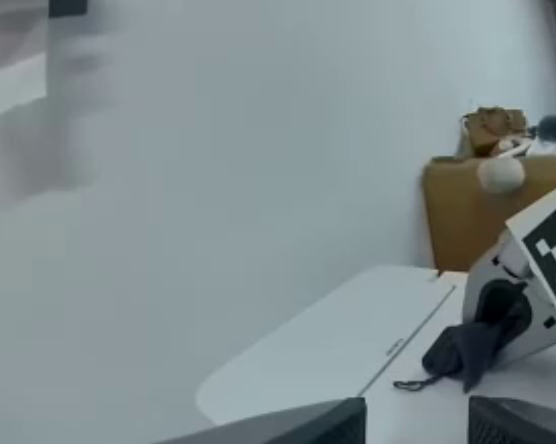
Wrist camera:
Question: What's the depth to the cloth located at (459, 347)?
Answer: Roughly 8.1 inches.

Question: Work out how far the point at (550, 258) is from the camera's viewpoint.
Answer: It's about 4.7 inches away.

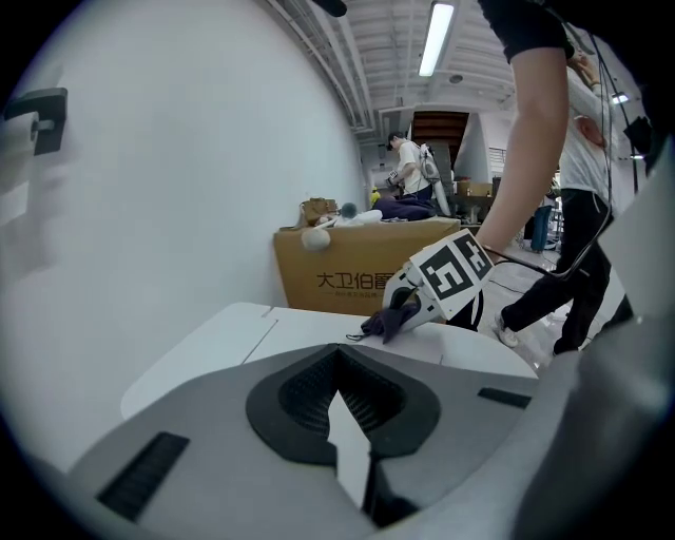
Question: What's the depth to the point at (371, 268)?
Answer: Roughly 23.7 inches.

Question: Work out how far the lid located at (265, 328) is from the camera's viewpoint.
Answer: It's about 12.5 inches away.

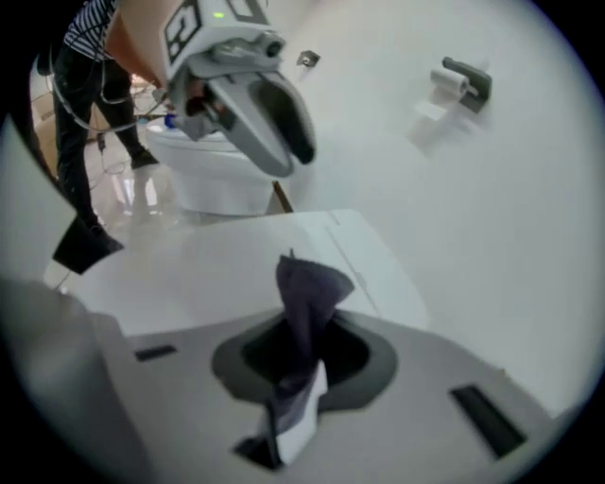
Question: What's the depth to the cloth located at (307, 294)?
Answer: Roughly 3.7 inches.

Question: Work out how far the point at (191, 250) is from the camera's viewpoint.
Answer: It's about 6.1 inches away.

